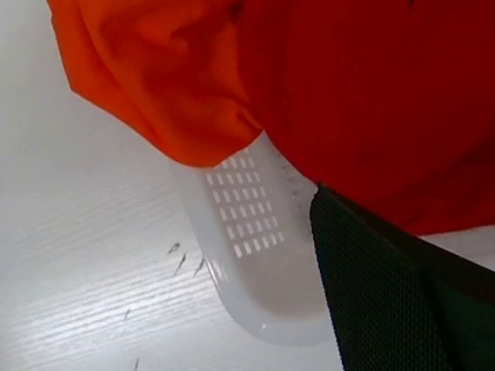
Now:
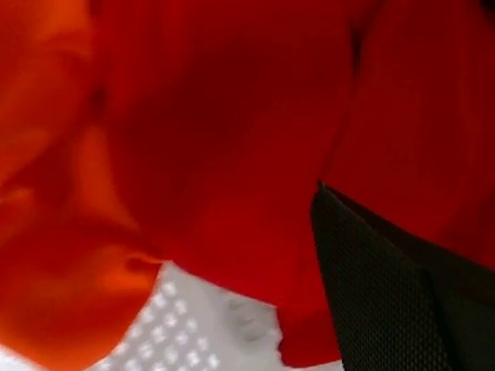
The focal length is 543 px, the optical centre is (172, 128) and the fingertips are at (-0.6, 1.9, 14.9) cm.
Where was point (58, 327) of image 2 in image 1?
[191, 132]
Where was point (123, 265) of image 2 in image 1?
[235, 115]
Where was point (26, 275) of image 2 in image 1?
[178, 94]
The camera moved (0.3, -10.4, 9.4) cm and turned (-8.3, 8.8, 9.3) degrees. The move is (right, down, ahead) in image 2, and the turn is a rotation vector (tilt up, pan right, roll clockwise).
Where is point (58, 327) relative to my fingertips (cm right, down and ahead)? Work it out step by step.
Same point in image 1: (191, 132)
Lens distortion: small
Without the rotation = (191, 132) rotated by (8.3, -8.8, -9.3) degrees = (101, 56)
Parallax in y = 56 - 327 = -271 px
Pixels from centre = 56 - 128 = -72 px
Depth = (focal length * move down - pixels from centre * move ahead) / parallax = (543 * (-10.4) - (-72) * 9.4) / (-271) = (-5647.2 - (-676.8)) / (-271) = -4970.4 / (-271) = 18.3 cm
Right of the camera = (x - centre x) * depth / focal length = (58 - 172) * 18.3 / 543 = -3.8 cm
Down from the camera = (y - centre y) * depth / focal length = (327 - 128) * 18.3 / 543 = 6.7 cm
Offset = (right, down, depth) - fingertips = (-3.8, 6.7, 18.3) - (-0.6, 1.9, 14.9) = (-3.2, 4.8, 3.4) cm
Between the fingers? no
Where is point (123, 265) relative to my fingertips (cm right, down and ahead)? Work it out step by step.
Same point in image 1: (235, 115)
Lens distortion: small
Without the rotation = (235, 115) rotated by (8.3, -8.8, -9.3) degrees = (142, 33)
Parallax in y = 33 - 265 = -232 px
Pixels from centre = 33 - 128 = -95 px
Depth = (focal length * move down - pixels from centre * move ahead) / parallax = (543 * (-10.4) - (-95) * 9.4) / (-232) = (-5647.2 - (-893)) / (-232) = -4754.2 / (-232) = 20.5 cm
Right of the camera = (x - centre x) * depth / focal length = (123 - 172) * 20.5 / 543 = -1.8 cm
Down from the camera = (y - centre y) * depth / focal length = (265 - 128) * 20.5 / 543 = 5.2 cm
Offset = (right, down, depth) - fingertips = (-1.8, 5.2, 20.5) - (-0.6, 1.9, 14.9) = (-1.2, 3.3, 5.6) cm
Between the fingers? no
